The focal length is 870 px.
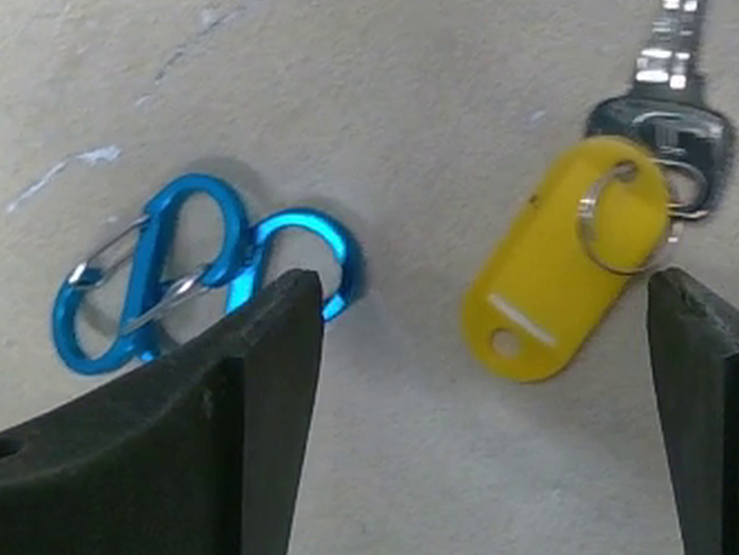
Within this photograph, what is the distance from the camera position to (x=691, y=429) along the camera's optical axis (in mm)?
117

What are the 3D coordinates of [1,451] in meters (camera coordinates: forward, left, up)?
(0.080, 0.031, -0.015)

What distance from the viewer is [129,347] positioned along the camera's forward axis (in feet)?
0.58

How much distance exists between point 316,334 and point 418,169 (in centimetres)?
3.5

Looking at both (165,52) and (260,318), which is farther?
(165,52)

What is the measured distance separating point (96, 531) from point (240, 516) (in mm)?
37

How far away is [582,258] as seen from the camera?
0.15 m

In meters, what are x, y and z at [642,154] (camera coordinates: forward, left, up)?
(0.140, -0.046, 0.020)

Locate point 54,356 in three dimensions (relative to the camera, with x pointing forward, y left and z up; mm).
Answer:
(198, 66, -16)

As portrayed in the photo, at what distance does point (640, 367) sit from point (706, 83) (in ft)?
0.17

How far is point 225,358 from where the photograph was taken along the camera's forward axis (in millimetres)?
106

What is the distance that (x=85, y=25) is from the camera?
0.566 feet

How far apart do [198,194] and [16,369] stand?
62 millimetres

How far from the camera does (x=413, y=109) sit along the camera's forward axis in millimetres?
155

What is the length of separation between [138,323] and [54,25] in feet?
0.20

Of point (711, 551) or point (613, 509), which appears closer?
point (711, 551)

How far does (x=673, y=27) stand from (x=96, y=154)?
11.4 centimetres

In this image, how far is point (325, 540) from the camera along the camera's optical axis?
0.615 feet

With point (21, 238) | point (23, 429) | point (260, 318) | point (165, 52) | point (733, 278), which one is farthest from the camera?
point (21, 238)

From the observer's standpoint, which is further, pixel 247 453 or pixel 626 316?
pixel 626 316

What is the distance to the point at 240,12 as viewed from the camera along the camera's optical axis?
6.32 inches

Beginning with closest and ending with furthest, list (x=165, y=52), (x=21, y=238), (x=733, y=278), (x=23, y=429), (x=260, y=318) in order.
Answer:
(x=23, y=429) < (x=260, y=318) < (x=733, y=278) < (x=165, y=52) < (x=21, y=238)

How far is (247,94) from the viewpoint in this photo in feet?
0.54
